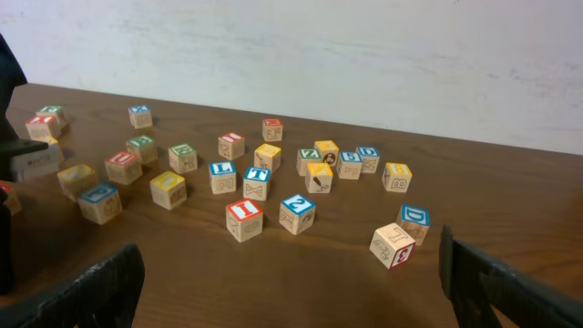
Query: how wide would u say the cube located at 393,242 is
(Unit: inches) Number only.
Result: 1.7
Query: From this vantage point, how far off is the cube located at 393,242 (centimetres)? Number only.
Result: 29.7
